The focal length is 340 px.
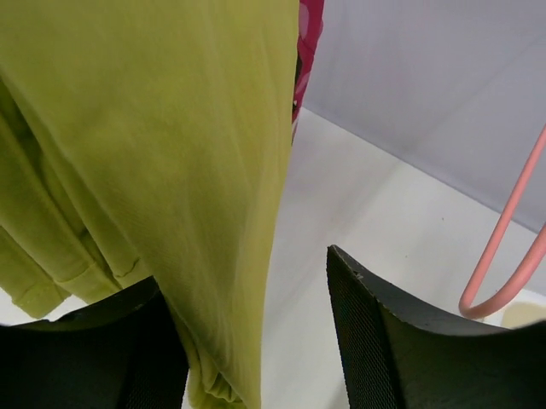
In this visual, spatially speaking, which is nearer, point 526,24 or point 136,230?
point 136,230

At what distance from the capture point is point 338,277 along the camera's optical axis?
0.128m

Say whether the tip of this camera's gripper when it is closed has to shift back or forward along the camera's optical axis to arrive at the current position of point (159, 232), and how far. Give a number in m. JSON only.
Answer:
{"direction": "back", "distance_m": 0.062}

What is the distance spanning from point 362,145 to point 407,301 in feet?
1.953

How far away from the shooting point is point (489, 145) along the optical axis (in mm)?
554

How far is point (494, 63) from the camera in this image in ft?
1.599

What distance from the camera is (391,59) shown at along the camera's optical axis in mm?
568

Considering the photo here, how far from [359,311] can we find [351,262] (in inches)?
1.22

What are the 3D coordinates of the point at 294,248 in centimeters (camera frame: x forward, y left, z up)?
(47.2, -3.1, -5.8)

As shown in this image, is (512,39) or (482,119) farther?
(482,119)

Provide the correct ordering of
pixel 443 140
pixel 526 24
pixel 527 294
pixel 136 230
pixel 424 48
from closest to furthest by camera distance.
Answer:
pixel 136 230
pixel 527 294
pixel 526 24
pixel 424 48
pixel 443 140

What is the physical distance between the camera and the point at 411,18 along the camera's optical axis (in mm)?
515

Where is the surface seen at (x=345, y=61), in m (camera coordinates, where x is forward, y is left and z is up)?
(0.616, -0.135, 0.270)

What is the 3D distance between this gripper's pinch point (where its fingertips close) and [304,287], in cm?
30.0

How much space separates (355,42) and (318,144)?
188 millimetres

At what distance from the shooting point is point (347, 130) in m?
0.673

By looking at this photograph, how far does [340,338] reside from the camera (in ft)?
0.403

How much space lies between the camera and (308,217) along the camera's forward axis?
20.16 inches

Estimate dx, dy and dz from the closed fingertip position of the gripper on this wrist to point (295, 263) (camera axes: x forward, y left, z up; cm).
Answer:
(30.6, -3.5, -5.6)

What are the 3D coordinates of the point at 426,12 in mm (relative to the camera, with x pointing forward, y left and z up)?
(500, -232, 296)

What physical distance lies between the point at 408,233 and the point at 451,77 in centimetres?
25.9

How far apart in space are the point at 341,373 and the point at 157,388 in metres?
0.331

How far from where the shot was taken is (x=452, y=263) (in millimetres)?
493

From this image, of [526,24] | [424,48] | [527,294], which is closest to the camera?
[527,294]

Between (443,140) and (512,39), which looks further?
(443,140)

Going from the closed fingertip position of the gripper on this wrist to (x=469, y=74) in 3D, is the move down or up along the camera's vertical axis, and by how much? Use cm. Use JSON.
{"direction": "up", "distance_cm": 22.7}

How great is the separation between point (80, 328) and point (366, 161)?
0.603 m
